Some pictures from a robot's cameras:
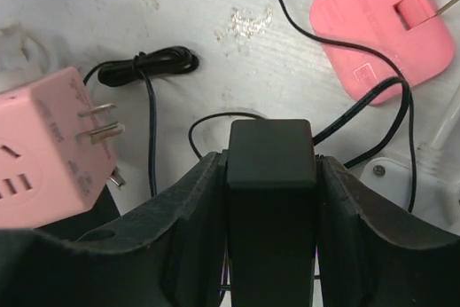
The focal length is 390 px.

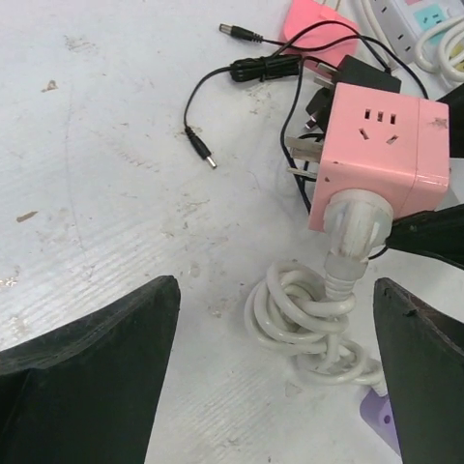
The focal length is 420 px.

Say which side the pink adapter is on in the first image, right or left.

left

